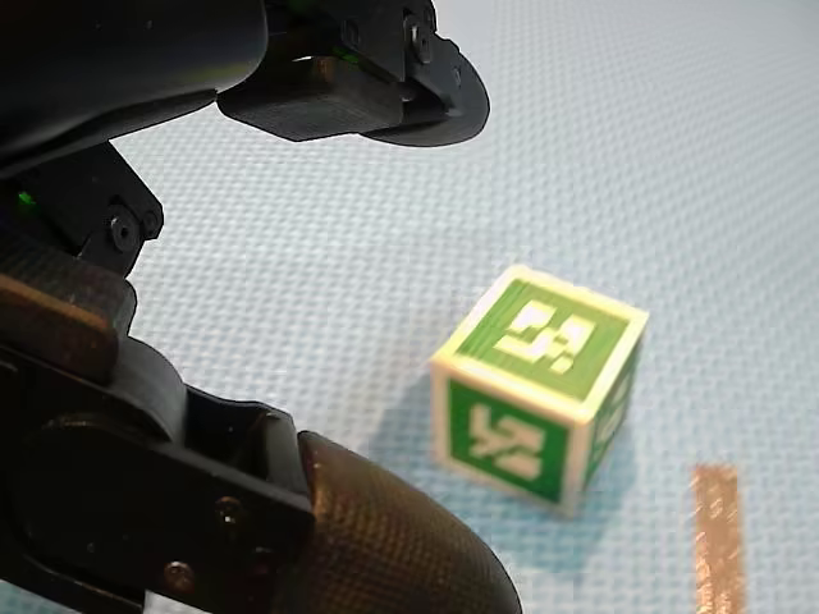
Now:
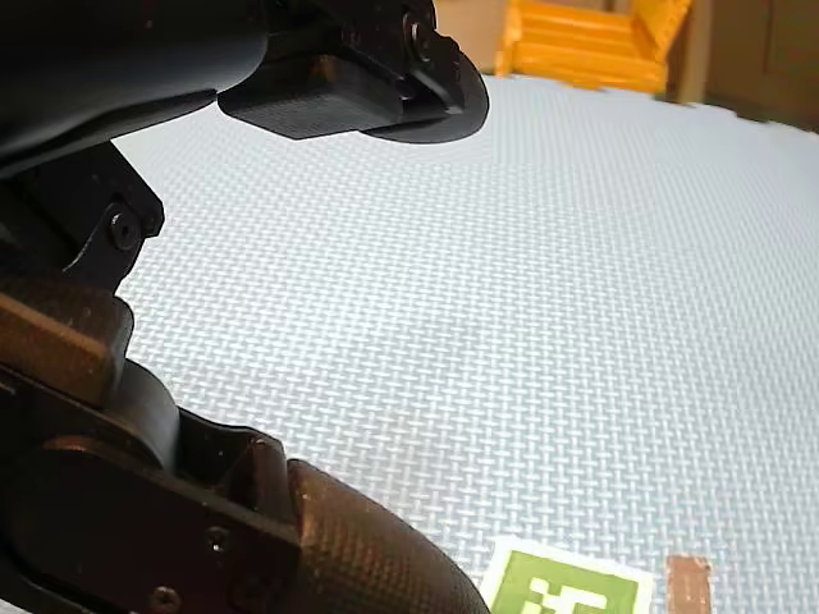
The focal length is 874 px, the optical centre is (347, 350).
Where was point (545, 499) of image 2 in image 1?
hidden
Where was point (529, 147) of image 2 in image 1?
[530, 28]
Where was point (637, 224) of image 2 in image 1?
[646, 104]
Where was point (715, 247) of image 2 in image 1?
[730, 128]
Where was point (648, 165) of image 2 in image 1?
[656, 43]
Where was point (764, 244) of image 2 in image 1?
[781, 125]
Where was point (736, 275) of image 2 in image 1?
[752, 157]
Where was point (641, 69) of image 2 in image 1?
out of view
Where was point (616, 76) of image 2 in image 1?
out of view
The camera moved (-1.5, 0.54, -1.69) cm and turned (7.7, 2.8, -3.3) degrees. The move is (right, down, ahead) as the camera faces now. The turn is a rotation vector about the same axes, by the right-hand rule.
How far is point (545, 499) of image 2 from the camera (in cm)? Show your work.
In image 1: hidden, so can't triangulate
Estimated depth ≈ 21.5 cm
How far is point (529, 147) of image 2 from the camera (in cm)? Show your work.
In image 1: (530, 28)
Lens distortion: too large to triangulate
Estimated depth ≈ 40.9 cm
